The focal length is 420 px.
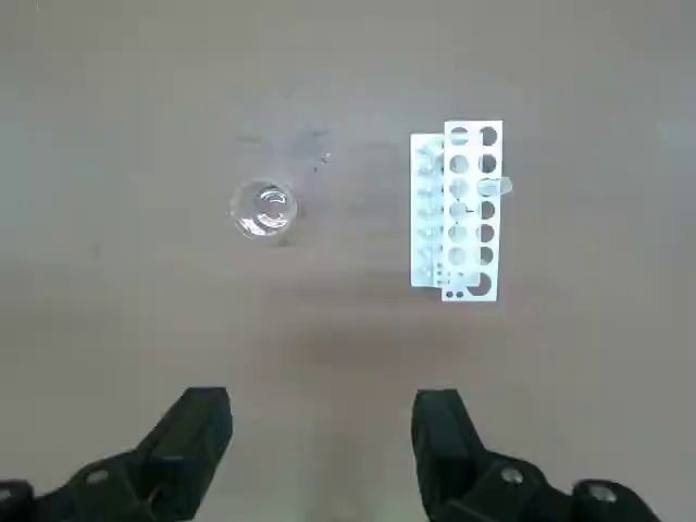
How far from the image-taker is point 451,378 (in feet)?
2.130

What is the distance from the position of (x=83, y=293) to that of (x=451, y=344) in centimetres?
56.8

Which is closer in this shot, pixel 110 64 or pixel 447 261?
pixel 447 261

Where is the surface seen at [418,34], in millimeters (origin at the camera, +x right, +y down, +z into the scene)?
(92, -318, 574)

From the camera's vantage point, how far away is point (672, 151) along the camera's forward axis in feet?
1.936

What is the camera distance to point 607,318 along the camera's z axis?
63.0cm

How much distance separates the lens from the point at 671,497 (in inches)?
26.50

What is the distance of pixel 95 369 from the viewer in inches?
25.85

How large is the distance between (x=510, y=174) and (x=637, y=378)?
37.6 centimetres

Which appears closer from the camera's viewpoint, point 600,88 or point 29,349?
point 600,88

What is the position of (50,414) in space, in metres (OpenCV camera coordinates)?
(-0.483, 0.240, 0.670)

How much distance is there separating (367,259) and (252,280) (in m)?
0.173

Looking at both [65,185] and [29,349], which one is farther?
[29,349]

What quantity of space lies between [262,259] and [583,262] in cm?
47.5

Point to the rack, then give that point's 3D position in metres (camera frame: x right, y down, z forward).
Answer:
(459, 209), at (0.132, -0.069, 0.515)

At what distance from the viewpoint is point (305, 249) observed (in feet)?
2.041

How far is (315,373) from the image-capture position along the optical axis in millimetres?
652

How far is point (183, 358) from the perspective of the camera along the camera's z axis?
65.1 centimetres

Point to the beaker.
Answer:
[264,209]
